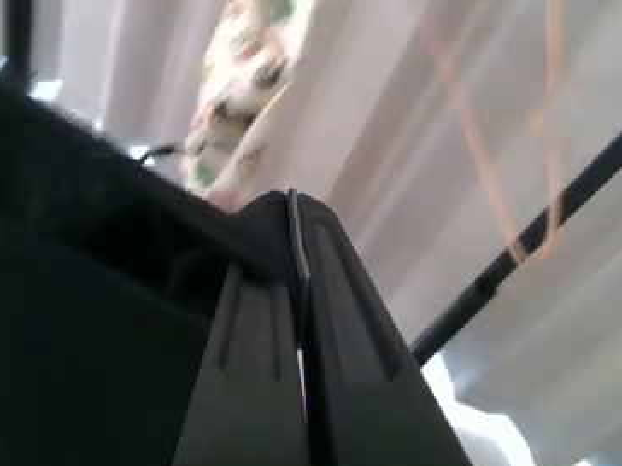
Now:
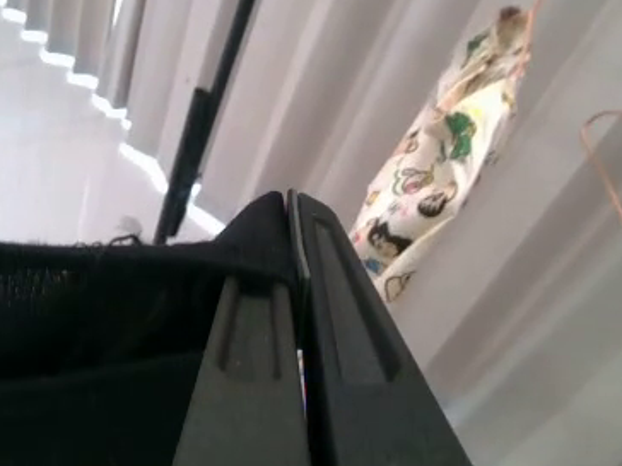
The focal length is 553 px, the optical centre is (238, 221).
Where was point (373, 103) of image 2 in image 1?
out of view
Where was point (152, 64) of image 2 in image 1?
out of view
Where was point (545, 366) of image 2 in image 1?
[407, 214]
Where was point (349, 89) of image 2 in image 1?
out of view
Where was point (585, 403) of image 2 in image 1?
[442, 241]
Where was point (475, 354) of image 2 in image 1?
[346, 213]
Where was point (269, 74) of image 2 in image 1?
out of view
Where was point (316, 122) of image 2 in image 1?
out of view
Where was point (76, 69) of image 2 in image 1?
out of view
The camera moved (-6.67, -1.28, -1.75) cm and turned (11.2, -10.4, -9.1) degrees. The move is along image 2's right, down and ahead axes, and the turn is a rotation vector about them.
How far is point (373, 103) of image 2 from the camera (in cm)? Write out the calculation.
Match in image 1: out of view, so can't triangulate
Depth by eye ≈ 122.9 cm
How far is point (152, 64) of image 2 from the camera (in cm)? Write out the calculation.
Match in image 1: out of view, so can't triangulate
Depth by eye ≈ 169.8 cm
